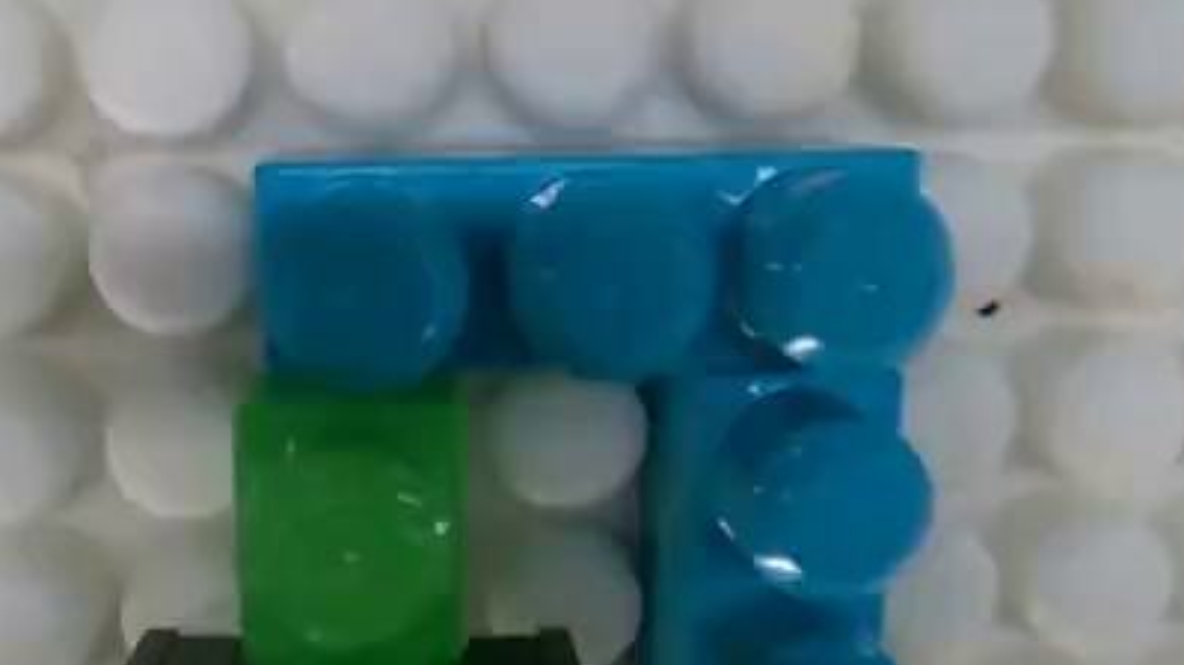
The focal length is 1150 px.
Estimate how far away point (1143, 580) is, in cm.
20.0
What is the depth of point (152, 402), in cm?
18.9
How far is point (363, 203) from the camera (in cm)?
14.4
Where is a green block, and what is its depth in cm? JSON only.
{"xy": [345, 479], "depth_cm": 13.2}
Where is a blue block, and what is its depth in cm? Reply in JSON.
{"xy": [594, 265], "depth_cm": 14.5}
